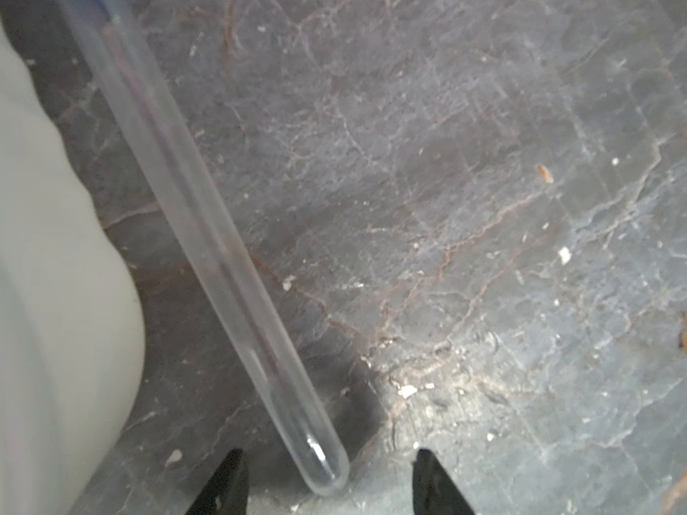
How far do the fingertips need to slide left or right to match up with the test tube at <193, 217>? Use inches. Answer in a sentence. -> Relative to the jaws, the side-to-side position of the test tube at <193, 217> is 1.4 in to the left.
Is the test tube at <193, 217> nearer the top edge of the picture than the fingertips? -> Yes.
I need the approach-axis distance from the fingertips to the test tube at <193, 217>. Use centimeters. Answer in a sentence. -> The gripper's remaining advance to be level with the test tube at <193, 217> is 3.4 cm.
